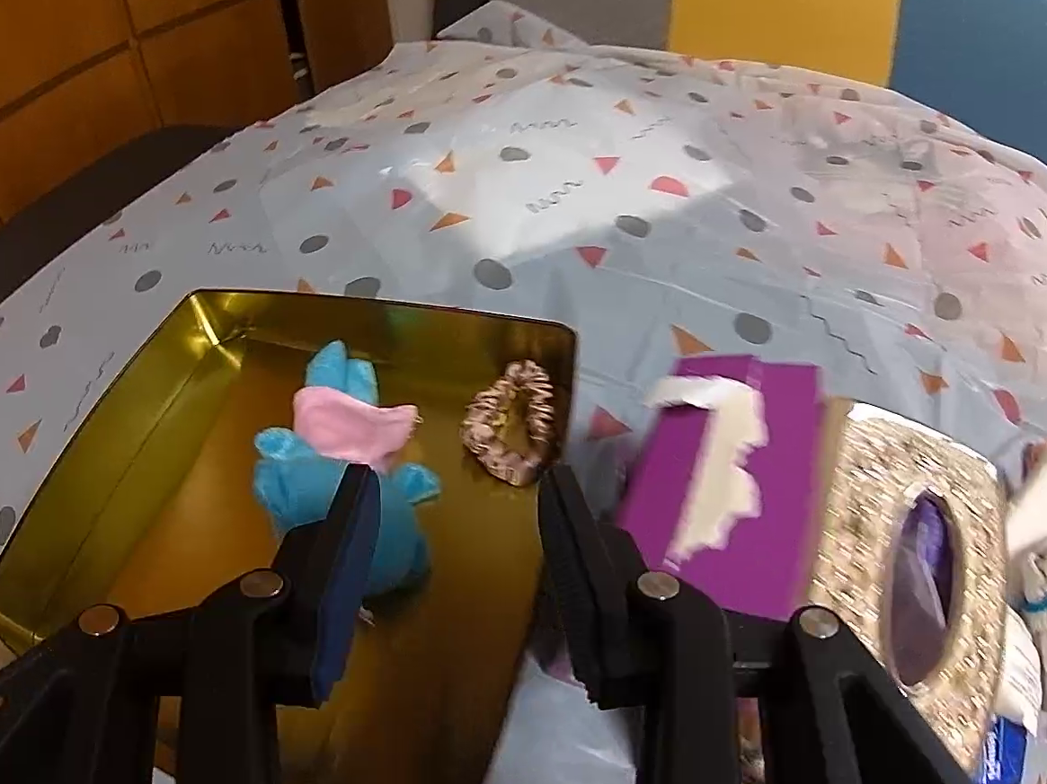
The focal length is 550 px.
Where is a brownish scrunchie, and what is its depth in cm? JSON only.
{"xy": [511, 433], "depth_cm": 30.6}
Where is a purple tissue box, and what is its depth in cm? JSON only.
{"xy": [732, 478], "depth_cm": 14.4}
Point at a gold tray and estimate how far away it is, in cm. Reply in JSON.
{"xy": [93, 469], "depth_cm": 29.0}
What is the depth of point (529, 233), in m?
0.452
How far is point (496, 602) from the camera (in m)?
0.246
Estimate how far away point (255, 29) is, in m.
1.083
